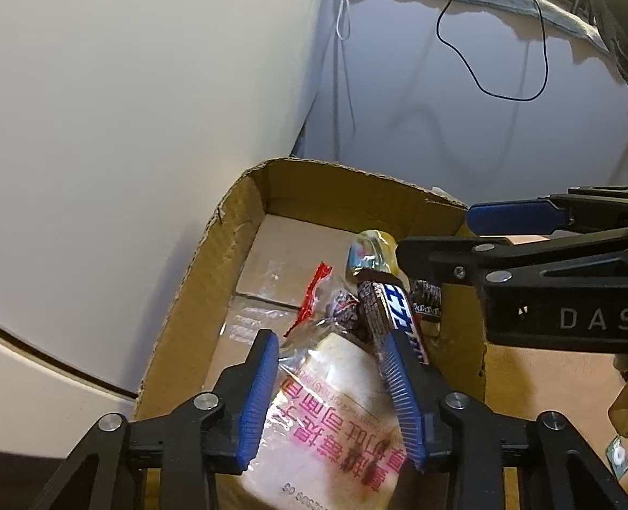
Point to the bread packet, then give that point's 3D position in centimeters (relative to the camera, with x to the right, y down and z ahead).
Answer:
(327,439), at (0.6, 8.5, 13.6)

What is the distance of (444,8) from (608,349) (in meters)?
0.601

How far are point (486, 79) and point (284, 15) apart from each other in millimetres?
435

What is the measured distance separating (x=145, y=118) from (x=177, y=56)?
0.042 metres

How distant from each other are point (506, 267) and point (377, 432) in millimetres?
108

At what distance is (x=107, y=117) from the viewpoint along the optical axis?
0.112 m

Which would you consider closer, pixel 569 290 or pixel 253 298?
pixel 569 290

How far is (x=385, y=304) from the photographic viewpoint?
0.578 ft

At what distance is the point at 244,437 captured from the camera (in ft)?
0.233

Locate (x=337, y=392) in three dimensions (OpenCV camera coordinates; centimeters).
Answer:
(1.1, 6.7, 15.2)

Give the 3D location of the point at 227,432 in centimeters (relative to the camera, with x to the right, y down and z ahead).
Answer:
(-2.1, 4.3, 7.0)

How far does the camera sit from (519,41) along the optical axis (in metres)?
0.422

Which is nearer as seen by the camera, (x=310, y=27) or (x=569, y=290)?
(x=569, y=290)

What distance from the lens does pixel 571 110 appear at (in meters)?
0.489

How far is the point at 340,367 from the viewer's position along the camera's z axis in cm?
16.0

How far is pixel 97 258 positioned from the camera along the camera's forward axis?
129 mm

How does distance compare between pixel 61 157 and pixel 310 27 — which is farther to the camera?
pixel 310 27

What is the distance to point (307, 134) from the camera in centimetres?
73.7
